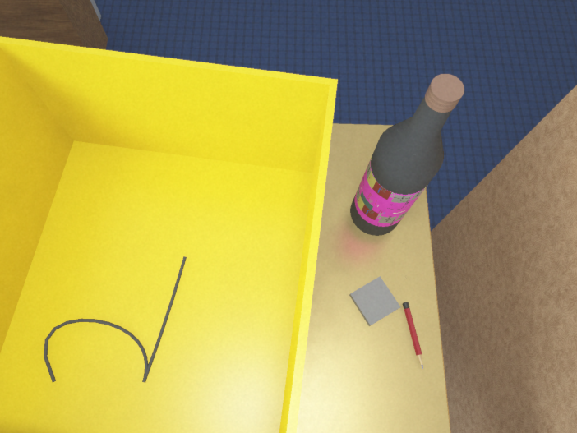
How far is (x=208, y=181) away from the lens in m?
0.696

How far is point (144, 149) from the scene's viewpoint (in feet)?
2.324

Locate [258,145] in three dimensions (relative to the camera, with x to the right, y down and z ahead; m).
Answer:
(-0.044, -0.102, 0.652)

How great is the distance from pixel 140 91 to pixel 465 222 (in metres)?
0.771

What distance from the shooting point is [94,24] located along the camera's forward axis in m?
1.622

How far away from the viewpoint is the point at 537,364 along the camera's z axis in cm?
74.0

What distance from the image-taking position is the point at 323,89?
51.6cm

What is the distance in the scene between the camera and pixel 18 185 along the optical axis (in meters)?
0.586

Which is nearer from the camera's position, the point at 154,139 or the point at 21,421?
the point at 21,421

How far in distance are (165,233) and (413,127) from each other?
386 mm

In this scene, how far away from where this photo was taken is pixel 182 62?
0.510m

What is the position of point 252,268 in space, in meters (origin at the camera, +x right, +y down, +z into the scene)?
(-0.052, 0.075, 0.649)

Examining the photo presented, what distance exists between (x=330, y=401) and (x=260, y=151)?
36.0 cm

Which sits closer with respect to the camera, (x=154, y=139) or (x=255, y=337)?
(x=255, y=337)

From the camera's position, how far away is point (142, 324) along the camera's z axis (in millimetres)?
614

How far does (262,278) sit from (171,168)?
228mm

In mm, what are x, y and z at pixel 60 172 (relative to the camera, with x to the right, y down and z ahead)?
(-350, -68, 686)

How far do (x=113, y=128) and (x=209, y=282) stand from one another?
0.267 meters

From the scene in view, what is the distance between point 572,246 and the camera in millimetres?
664

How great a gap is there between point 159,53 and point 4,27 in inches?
20.09
